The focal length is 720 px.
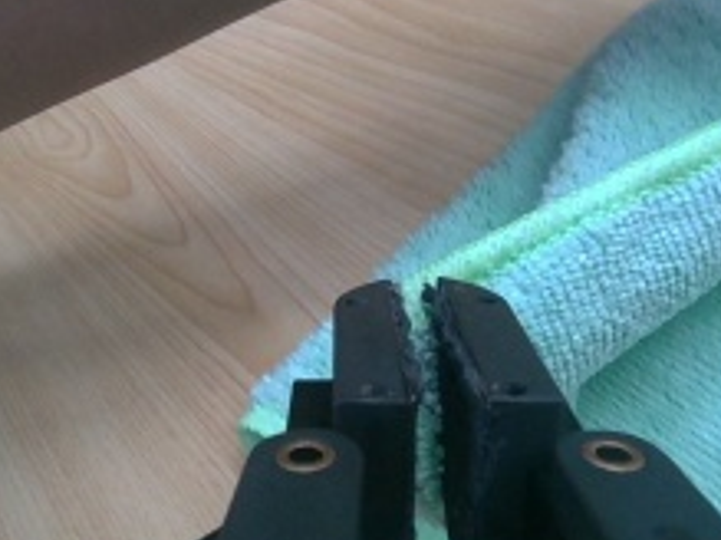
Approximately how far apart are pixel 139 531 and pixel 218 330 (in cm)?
5.6

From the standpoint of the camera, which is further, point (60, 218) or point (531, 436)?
point (60, 218)

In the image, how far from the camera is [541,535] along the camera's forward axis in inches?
2.90

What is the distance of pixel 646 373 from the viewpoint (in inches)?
5.75

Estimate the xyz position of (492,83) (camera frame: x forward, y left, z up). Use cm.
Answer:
(23.7, -4.3, 6.1)

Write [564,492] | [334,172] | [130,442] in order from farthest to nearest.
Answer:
[334,172]
[130,442]
[564,492]

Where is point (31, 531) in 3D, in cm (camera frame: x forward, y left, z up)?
(16.0, 7.5, -6.0)

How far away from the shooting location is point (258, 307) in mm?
192

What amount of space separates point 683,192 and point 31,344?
17.3 centimetres

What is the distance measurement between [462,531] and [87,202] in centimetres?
20.4

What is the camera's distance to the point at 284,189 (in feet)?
0.737

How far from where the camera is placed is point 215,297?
199 millimetres

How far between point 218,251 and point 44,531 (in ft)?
0.290

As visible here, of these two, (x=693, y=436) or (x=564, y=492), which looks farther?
(x=693, y=436)

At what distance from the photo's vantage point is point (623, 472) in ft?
0.217

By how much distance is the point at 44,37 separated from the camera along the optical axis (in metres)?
0.142

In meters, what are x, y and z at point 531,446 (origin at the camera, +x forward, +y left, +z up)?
(0.073, -0.018, -0.018)

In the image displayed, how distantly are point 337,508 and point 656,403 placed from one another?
100 millimetres

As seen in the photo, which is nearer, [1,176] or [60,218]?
[60,218]

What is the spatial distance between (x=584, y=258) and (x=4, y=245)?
0.645 ft

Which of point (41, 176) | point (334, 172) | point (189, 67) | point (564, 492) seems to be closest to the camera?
point (564, 492)

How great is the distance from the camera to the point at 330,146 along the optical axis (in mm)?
234

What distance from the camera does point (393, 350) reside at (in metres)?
0.086
